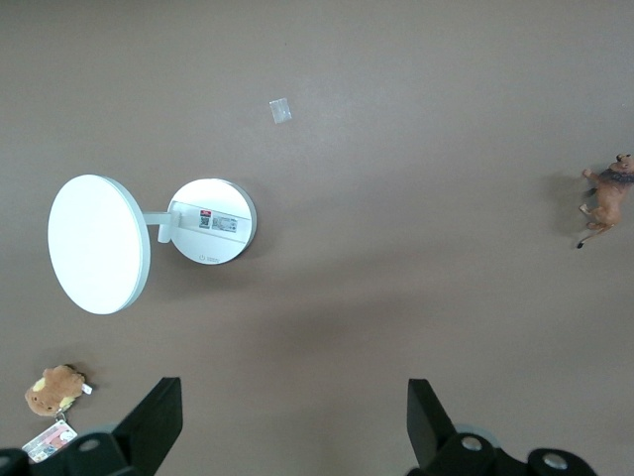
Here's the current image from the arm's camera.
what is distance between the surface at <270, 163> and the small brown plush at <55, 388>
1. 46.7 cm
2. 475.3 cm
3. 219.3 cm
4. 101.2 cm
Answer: 1.
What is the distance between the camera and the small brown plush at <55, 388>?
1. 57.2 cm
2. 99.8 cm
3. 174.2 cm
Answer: 1.
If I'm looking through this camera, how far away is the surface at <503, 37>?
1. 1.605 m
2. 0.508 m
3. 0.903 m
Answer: 2.
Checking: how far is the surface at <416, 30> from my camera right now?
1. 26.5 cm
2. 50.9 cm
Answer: 2.
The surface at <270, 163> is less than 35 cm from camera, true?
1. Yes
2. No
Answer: 2.
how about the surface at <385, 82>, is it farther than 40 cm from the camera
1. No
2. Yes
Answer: 2.
